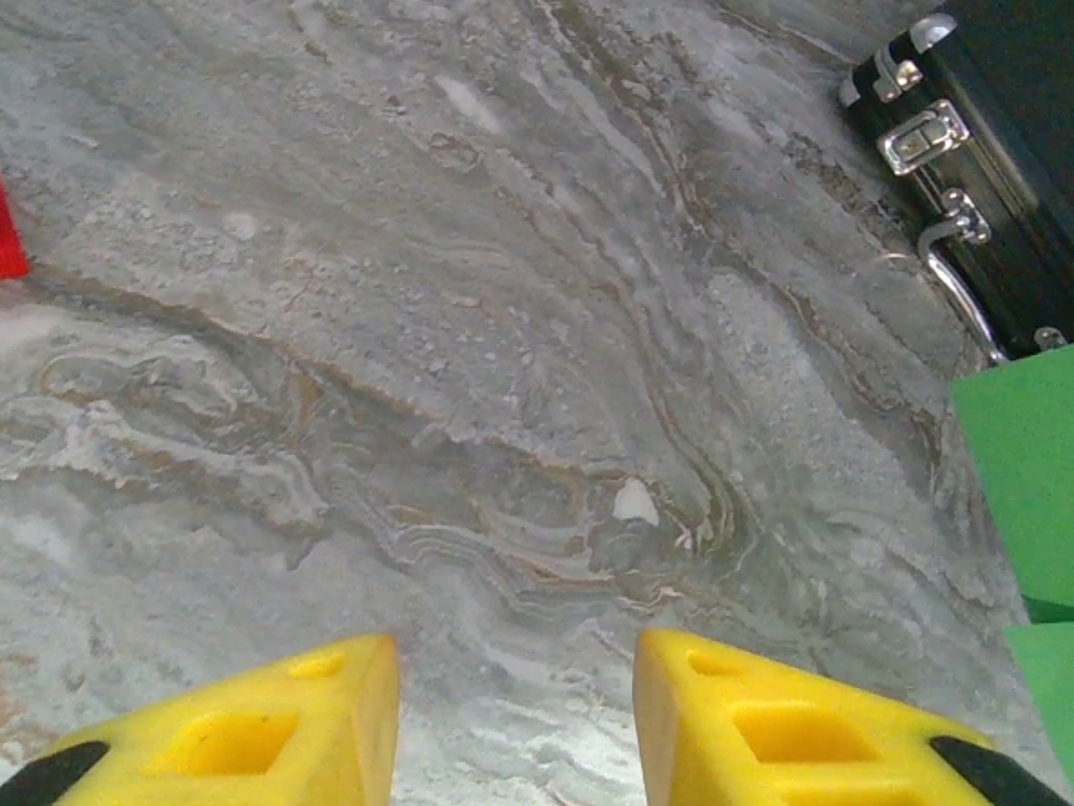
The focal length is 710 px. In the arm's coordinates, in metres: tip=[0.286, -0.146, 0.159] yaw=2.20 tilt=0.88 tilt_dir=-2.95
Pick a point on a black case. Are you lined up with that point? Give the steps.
Black case: at (962, 104)
Going straight down, the gripper lands at: (297, 653)
Offset right in the image ≈ 0.299 m
Offset up in the image ≈ 0.267 m
Image right, in the arm's axes = (cos(yaw), sin(yaw)) = (cos(2.20), sin(2.20)) = (-0.589, 0.808)
Image up, in the arm's axes = (-sin(yaw), cos(yaw)) = (-0.808, -0.589)
Move = offset right · image right + offset up · image up = 0.299 · (-0.589, 0.808) + 0.267 · (-0.808, -0.589) = (-0.392, 0.084) m
New position = tip + move = (0.286, -0.146) + (-0.392, 0.084) = (-0.106, -0.062) m
Distance to move = √((-0.392)² + 0.084²) = 0.401 m
Lined up (within 0.02 m)? 0.401 ≥ 0.02, so no
